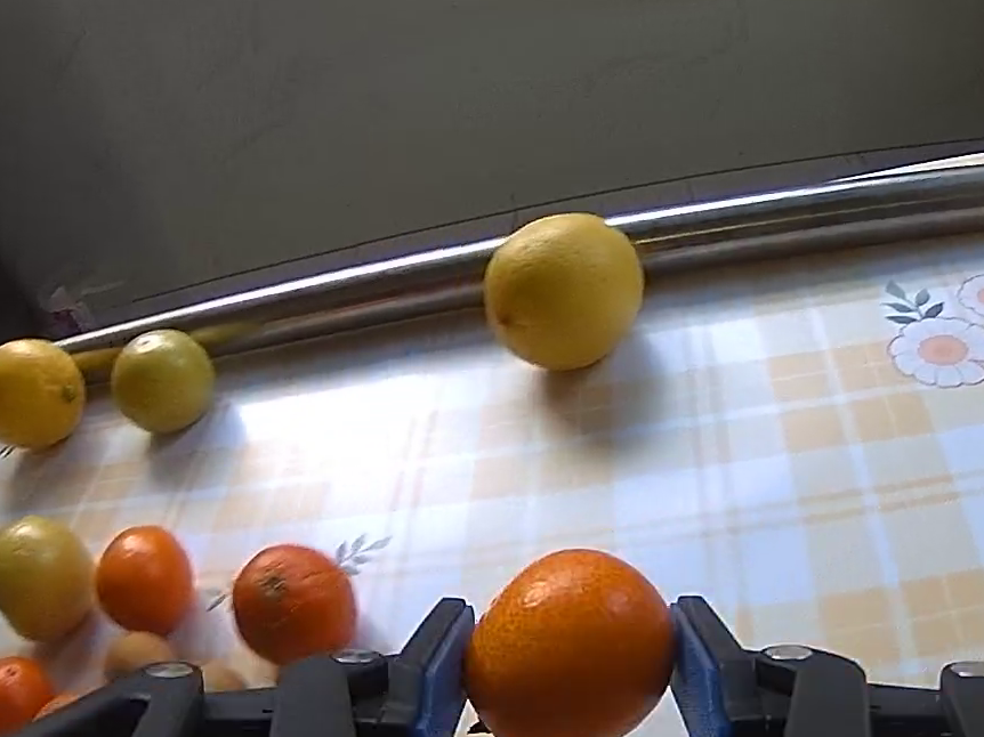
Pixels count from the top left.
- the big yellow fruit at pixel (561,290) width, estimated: 2.1in
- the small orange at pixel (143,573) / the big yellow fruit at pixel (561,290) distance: 6.7in
